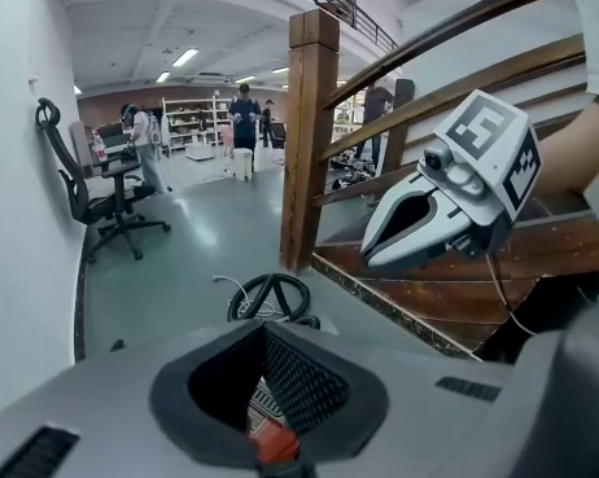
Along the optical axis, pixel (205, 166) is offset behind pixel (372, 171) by 0.58 m.
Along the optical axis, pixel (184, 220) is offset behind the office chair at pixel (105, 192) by 0.77 m.
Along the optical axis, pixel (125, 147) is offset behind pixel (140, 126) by 1.34 m.
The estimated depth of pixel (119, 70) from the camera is 2.58 m.
